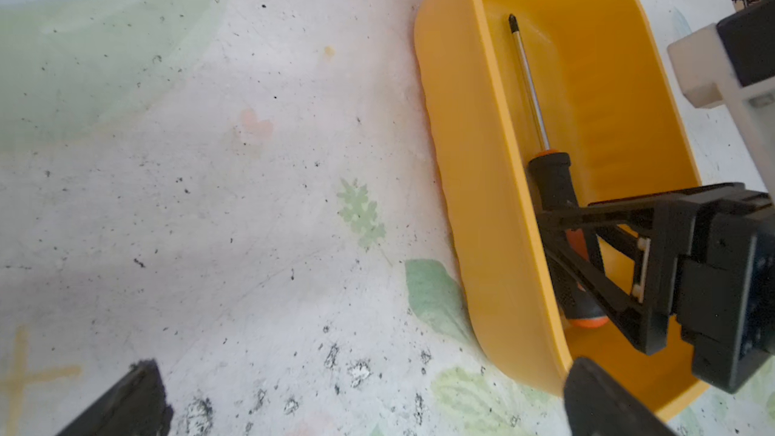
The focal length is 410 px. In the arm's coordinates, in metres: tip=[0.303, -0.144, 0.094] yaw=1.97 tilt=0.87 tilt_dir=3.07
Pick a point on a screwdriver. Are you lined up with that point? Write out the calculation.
Screwdriver: pixel (549, 167)
Going straight down, the gripper lands at: (272, 342)
Error right in the image ≈ 0.169 m
Error up in the image ≈ 0.088 m
Image right, in the arm's axes = (cos(yaw), sin(yaw)) = (cos(1.97), sin(1.97)) = (-0.389, 0.921)
Image up, in the arm's axes = (-sin(yaw), cos(yaw)) = (-0.921, -0.389)
Move = error right × image right + error up × image up = 0.169 × (-0.389, 0.921) + 0.088 × (-0.921, -0.389) = (-0.147, 0.121) m
New position = tip + move = (0.303, -0.144) + (-0.147, 0.121) = (0.156, -0.023) m
Distance to move = √((-0.147)² + 0.121²) = 0.190 m
Lined up (within 0.02 m)? 0.190 ≥ 0.02, so no
